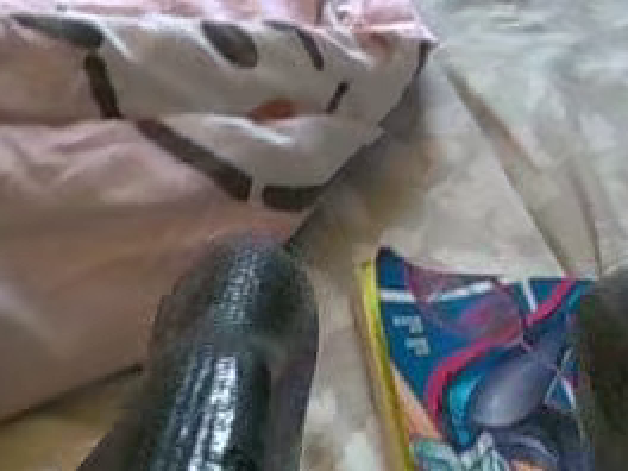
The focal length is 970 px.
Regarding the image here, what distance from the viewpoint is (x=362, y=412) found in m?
0.320

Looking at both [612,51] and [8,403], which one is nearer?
[8,403]

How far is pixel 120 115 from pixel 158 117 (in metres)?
0.013

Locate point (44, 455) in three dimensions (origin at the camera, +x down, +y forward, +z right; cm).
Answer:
(6.6, 29.0, -8.0)

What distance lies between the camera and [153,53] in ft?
1.106

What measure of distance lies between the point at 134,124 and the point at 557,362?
174mm

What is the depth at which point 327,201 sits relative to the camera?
16.23 inches

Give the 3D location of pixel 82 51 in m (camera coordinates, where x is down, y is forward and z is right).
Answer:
(-0.061, 0.323, -0.076)

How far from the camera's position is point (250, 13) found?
482 mm

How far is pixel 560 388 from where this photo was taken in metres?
0.339

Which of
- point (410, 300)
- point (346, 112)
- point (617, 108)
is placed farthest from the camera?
point (617, 108)

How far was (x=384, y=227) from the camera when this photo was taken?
407 millimetres

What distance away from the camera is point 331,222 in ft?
1.319

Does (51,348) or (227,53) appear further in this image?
(227,53)

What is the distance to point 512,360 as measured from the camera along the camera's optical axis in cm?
34.4

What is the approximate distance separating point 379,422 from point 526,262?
0.124 meters

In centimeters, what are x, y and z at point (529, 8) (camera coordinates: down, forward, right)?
(-14.4, 60.3, 13.7)

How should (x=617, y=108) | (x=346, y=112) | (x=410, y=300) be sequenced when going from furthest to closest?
1. (x=617, y=108)
2. (x=346, y=112)
3. (x=410, y=300)

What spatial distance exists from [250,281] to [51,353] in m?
0.215

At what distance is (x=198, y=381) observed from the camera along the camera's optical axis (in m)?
0.072

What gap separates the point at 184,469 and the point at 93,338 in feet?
0.810

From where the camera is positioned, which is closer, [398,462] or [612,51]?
[398,462]

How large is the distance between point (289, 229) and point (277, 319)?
0.283m
